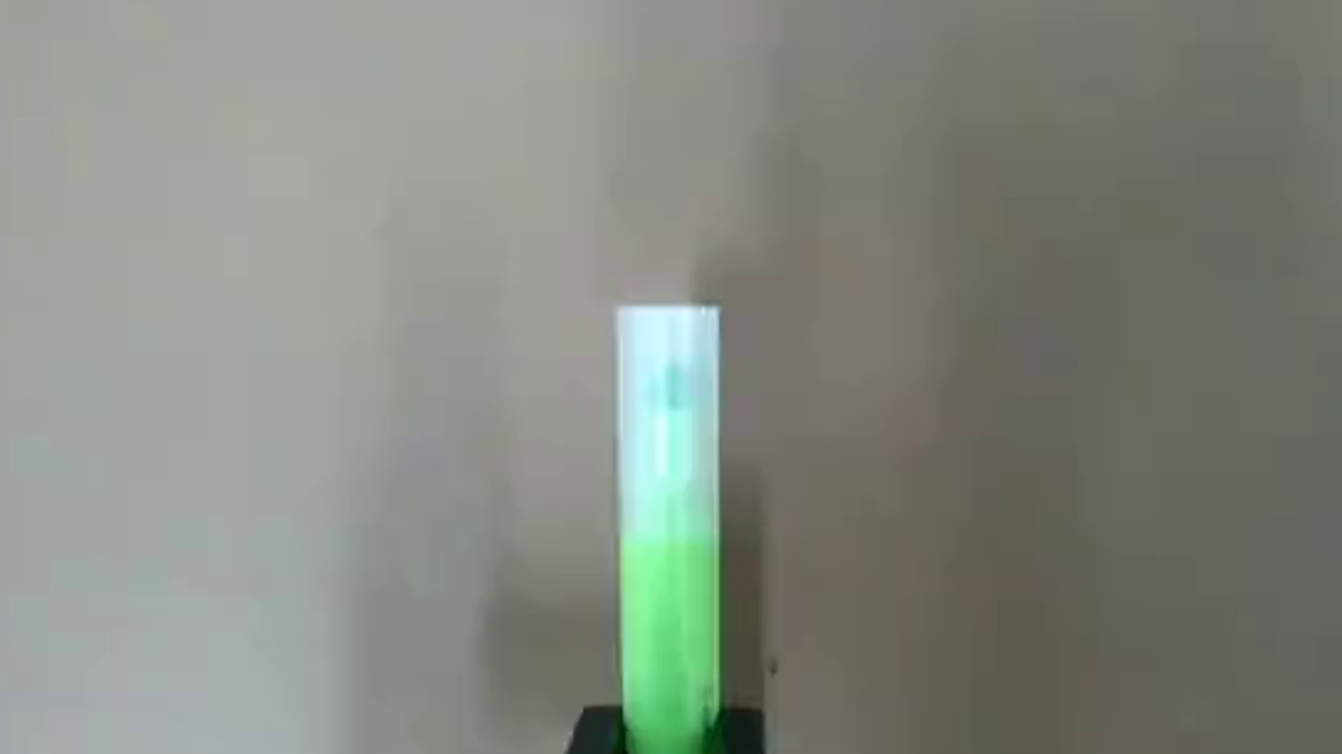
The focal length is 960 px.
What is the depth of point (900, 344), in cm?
19.1
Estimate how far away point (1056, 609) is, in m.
0.19
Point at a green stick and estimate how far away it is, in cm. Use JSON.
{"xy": [663, 342], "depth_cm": 14.9}
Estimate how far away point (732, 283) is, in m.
0.19
